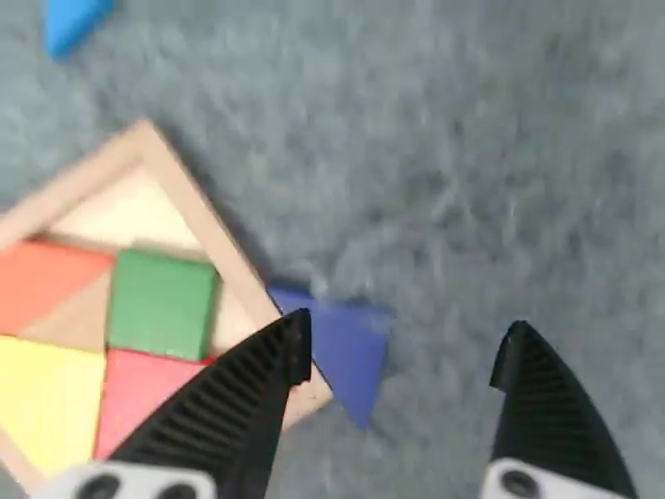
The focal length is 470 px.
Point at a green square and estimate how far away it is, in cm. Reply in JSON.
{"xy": [162, 295], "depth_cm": 18.3}
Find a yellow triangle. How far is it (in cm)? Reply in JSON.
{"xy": [49, 384], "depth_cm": 18.7}
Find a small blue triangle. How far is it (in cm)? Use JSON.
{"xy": [349, 342], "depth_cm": 18.8}
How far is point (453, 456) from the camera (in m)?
0.199
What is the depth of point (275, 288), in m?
0.187
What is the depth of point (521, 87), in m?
0.180
